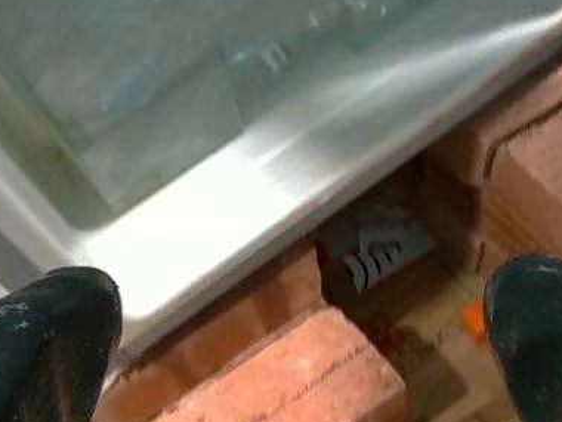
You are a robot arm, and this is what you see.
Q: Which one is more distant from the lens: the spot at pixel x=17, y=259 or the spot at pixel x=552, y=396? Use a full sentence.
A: Comparing the spot at pixel x=552, y=396 and the spot at pixel x=17, y=259, the more distant object is the spot at pixel x=17, y=259.
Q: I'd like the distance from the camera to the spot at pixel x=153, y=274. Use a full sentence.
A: In this image, the depth of the spot at pixel x=153, y=274 is roughly 394 millimetres.
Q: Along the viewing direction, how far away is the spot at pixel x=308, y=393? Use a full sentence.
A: In camera coordinates, the spot at pixel x=308, y=393 has a depth of 445 millimetres.
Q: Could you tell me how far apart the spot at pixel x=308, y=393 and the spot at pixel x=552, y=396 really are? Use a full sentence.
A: Measured point to point, the spot at pixel x=308, y=393 and the spot at pixel x=552, y=396 are 384 millimetres apart.
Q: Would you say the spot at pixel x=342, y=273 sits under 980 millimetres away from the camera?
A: yep
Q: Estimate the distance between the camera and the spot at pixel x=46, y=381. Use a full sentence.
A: The spot at pixel x=46, y=381 sits 69 millimetres from the camera.
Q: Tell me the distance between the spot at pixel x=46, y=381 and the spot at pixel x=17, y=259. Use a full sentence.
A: The spot at pixel x=46, y=381 and the spot at pixel x=17, y=259 are 245 millimetres apart.
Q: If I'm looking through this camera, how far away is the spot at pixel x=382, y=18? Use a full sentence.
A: The spot at pixel x=382, y=18 has a depth from the camera of 484 millimetres.
